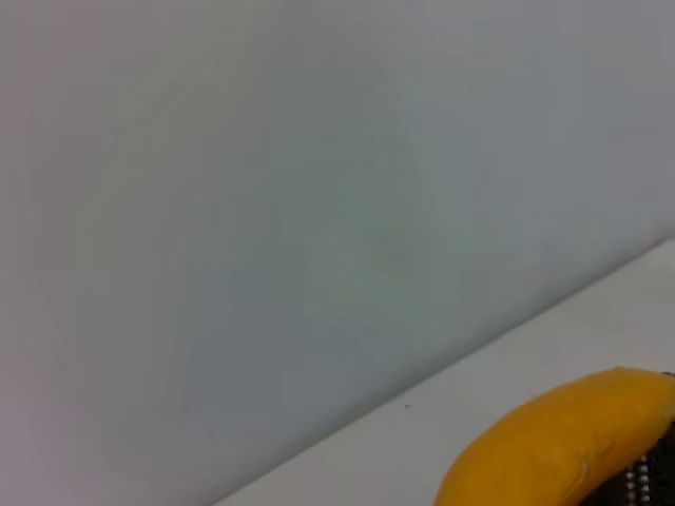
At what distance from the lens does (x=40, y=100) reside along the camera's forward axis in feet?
1.118

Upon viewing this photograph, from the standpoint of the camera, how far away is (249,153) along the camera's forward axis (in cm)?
40.8

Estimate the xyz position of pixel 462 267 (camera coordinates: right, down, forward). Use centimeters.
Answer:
(11.1, 1.0, 54.0)

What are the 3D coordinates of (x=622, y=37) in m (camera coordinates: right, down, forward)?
(0.235, -0.176, 0.523)

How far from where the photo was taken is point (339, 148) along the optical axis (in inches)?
17.22

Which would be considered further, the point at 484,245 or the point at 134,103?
the point at 484,245

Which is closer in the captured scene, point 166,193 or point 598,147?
point 166,193

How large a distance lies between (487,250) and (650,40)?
220 mm

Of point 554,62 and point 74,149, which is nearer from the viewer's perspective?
point 74,149

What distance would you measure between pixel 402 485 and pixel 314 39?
303 millimetres

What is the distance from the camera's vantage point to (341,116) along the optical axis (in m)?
0.428

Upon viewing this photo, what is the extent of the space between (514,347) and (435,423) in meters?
0.103

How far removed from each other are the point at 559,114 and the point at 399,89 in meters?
0.160

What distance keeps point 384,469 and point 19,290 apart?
0.271 metres

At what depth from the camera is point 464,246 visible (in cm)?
53.2

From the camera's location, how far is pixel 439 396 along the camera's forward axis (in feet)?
1.676

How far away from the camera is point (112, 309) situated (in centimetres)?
40.5

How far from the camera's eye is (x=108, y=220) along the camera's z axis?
382 millimetres

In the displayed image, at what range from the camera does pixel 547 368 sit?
0.508 m

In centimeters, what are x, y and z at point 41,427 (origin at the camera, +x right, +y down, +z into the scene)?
(-18.4, 10.9, 41.3)

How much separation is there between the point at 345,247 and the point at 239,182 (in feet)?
0.330
